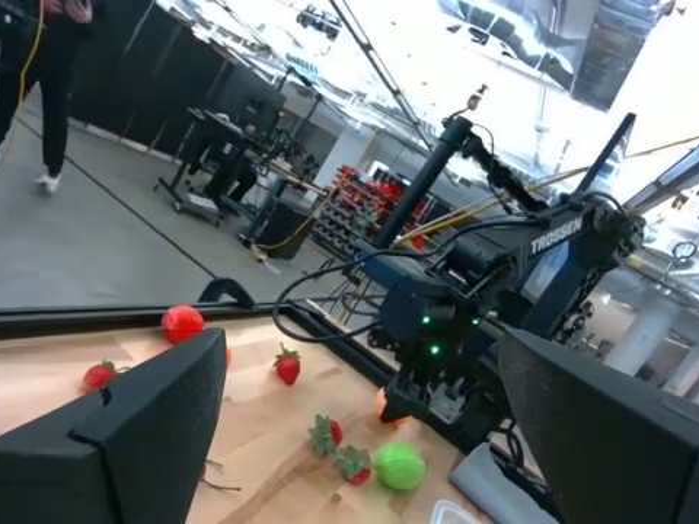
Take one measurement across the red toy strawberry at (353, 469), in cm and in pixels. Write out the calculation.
True size ≈ 3.5 cm
Endpoints: (353, 447), (353, 483)
Size in the image = 483 - 447 = 36 px
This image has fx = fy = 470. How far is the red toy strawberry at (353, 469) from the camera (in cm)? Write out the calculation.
Depth = focal length · true size / size in the image = 470 · 3.5 / 36 = 45.7 cm
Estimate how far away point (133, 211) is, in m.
3.473
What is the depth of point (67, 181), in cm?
341.9
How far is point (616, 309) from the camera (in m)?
4.101
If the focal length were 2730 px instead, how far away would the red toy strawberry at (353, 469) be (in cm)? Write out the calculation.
Depth = focal length · true size / size in the image = 2730 · 3.5 / 36 = 265.4 cm
